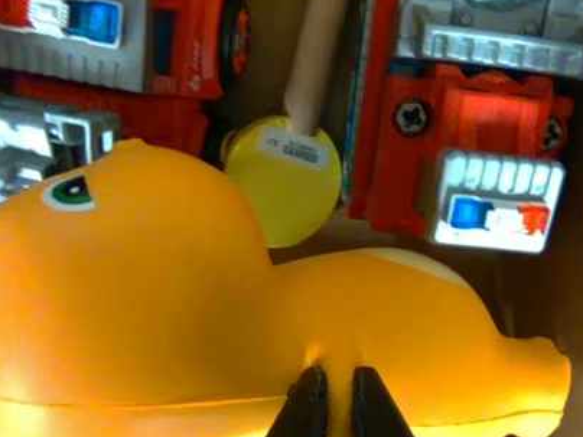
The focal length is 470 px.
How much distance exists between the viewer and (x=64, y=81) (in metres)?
0.131

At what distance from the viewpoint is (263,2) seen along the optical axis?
180 millimetres

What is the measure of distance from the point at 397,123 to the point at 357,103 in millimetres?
27

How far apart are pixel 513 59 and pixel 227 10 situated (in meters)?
0.092

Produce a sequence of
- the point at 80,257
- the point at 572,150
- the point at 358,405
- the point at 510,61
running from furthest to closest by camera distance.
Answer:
the point at 572,150, the point at 510,61, the point at 80,257, the point at 358,405

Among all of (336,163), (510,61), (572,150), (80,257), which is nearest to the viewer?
(80,257)

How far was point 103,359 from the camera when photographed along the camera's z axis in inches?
3.70

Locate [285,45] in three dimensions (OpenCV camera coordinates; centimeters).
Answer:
(-0.2, -6.7, 18.3)

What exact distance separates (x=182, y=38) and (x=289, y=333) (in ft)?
0.303

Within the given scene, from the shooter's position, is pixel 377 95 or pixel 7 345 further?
pixel 377 95

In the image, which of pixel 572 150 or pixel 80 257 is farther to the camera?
pixel 572 150

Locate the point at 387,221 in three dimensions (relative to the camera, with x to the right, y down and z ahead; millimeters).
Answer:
(30, 1, 144)

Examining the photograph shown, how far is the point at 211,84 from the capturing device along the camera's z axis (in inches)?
5.99

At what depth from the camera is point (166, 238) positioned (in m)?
0.103

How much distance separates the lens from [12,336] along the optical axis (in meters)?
0.094

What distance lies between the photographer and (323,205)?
185 mm

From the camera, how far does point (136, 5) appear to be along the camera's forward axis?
124 mm

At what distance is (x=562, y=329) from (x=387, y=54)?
10.2cm

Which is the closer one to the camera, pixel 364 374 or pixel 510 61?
pixel 364 374

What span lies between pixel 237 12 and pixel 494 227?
11.1cm

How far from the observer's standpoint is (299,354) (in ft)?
0.335

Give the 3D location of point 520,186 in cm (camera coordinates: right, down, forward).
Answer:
(5.7, -0.8, 11.1)

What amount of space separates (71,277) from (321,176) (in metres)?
0.104
